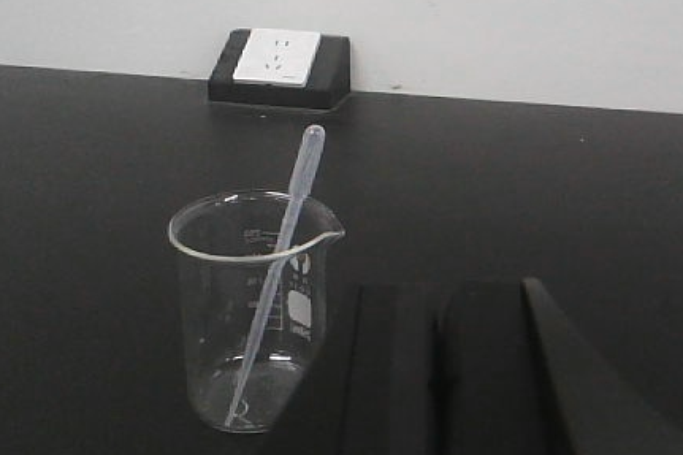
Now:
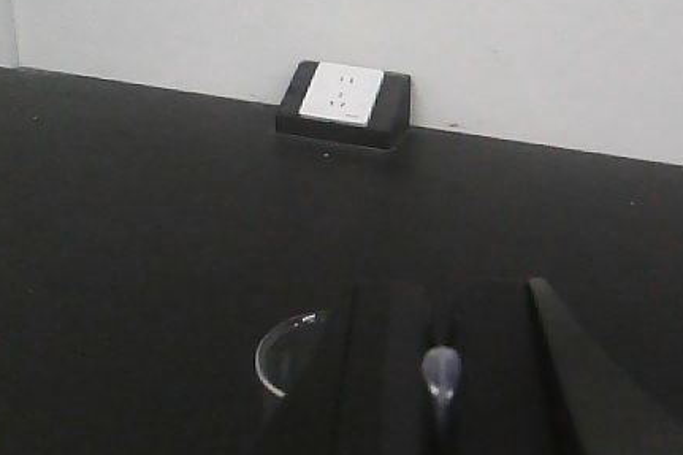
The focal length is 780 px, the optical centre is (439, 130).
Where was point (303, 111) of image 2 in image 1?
[237, 76]
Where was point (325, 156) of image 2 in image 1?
[262, 116]
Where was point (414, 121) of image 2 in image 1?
[355, 84]
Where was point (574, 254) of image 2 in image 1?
[523, 180]
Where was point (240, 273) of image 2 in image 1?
[168, 211]
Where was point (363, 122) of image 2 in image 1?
[301, 83]
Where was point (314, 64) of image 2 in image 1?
[247, 31]
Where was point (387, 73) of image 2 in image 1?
[324, 36]
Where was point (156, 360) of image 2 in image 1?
[72, 285]
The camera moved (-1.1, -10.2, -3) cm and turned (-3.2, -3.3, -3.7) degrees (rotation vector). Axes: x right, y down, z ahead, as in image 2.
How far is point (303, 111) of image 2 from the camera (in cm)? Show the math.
Same point in image 1: (237, 76)
Lens distortion: small
With the camera's turn undone = (237, 76) rotated by (3.2, 3.3, 3.7) degrees = (288, 22)
Parallax in y = 22 - 111 = -89 px
Pixels from centre = 22 - 130 = -108 px
Depth = (focal length · move down - pixels from centre · move ahead) / parallax = (780 · (-10.2) - (-108) · (-3)) / (-89) = (-7956 - 324) / (-89) = -8280 / (-89) = 93.0 cm
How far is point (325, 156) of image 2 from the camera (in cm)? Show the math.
Same point in image 1: (262, 116)
Lens distortion: small
With the camera's turn undone = (262, 116) rotated by (3.2, 3.3, 3.7) degrees = (311, 63)
Parallax in y = 63 - 156 = -93 px
Pixels from centre = 63 - 130 = -67 px
Depth = (focal length · move down - pixels from centre · move ahead) / parallax = (780 · (-10.2) - (-67) · (-3)) / (-93) = (-7956 - 201) / (-93) = -8157 / (-93) = 87.7 cm
